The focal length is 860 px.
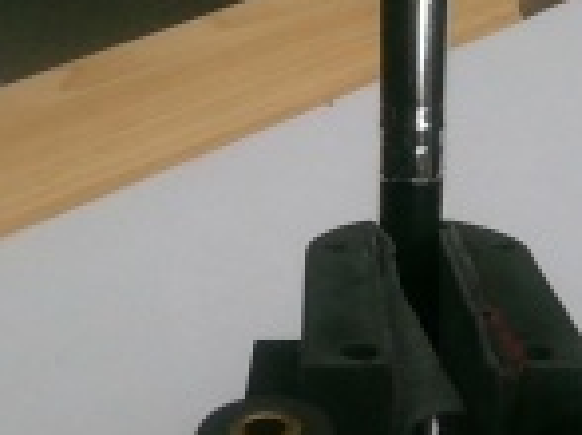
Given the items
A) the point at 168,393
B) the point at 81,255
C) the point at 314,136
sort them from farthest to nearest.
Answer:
the point at 314,136
the point at 81,255
the point at 168,393

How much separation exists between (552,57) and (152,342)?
19.7 centimetres

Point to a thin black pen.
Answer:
(417,1)

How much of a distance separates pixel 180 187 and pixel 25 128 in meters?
0.089

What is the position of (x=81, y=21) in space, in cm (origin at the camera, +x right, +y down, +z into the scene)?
(-36.6, -34.2, 153.8)

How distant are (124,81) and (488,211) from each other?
16.6cm

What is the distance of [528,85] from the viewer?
1.081 ft

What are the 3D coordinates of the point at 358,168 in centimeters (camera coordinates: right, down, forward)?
(2.4, -1.7, 29.9)

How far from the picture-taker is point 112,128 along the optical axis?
1.135 ft

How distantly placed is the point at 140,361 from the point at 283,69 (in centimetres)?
16.7

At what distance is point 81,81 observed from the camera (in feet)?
1.198

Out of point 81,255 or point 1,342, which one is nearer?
point 1,342

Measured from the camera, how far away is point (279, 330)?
0.831 ft

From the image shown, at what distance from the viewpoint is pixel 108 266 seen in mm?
271

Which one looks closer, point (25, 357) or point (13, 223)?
point (25, 357)

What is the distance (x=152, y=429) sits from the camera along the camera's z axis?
0.754ft

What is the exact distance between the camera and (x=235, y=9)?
0.400 m

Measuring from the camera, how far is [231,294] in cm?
26.2
